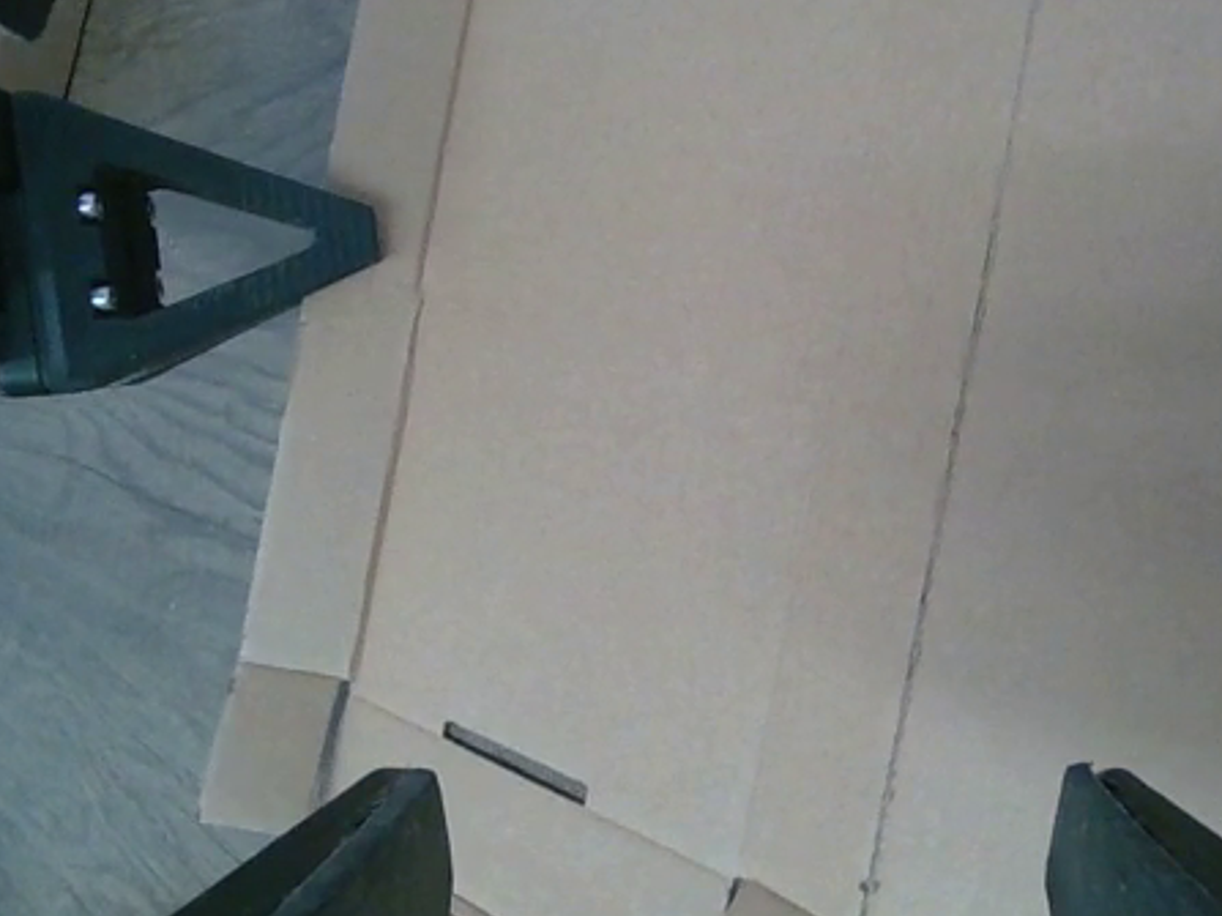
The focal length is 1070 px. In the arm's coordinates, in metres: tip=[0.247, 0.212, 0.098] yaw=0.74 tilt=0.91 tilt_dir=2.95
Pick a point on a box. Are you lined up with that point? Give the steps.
Box: pixel (977, 321)
Going straight down, the gripper lands at: (1095, 788)
Error right in the image ≈ -0.013 m
Error up in the image ≈ 0.077 m
Image right, in the arm's axes = (cos(yaw), sin(yaw)) = (cos(0.74), sin(0.74)) = (0.738, 0.674)
Image up, in the arm's axes = (-sin(yaw), cos(yaw)) = (-0.674, 0.738)
Move = error right * image right + error up * image up = -0.013 * (0.738, 0.674) + 0.077 * (-0.674, 0.738) = (-0.061, 0.048) m
New position = tip + move = (0.247, 0.212) + (-0.061, 0.048) = (0.186, 0.260) m
Length of the move = sqrt((-0.061)^2 + 0.048^2) = 0.078 m
Lined up (within 0.02 m)? 0.078 >= 0.02, so no
